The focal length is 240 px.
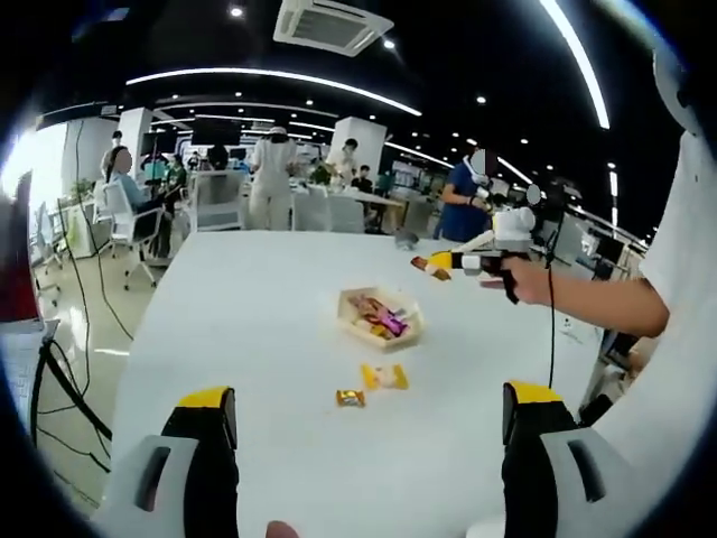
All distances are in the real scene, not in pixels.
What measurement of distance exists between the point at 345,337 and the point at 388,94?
14.992 ft

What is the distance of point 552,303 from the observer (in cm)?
29.3

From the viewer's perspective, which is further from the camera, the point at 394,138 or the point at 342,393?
the point at 394,138

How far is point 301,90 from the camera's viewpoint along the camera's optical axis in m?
3.697

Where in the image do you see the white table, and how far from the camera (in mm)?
(257, 325), 440 mm

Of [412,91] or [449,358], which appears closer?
[449,358]

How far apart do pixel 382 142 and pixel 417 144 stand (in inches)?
35.16

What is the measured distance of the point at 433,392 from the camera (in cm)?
36.7

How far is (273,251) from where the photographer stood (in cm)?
80.8

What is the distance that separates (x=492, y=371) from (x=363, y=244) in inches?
30.81

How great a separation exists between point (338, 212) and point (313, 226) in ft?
0.631

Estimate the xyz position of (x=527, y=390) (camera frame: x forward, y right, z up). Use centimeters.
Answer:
(8.3, 7.7, -5.3)

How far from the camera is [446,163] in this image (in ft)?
16.797

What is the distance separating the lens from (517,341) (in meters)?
0.554

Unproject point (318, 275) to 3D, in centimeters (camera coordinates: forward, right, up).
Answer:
(70.4, -13.7, 0.7)

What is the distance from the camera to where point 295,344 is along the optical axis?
1.370 feet

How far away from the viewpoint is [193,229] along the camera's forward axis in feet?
4.977

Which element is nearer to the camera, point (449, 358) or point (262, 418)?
point (262, 418)
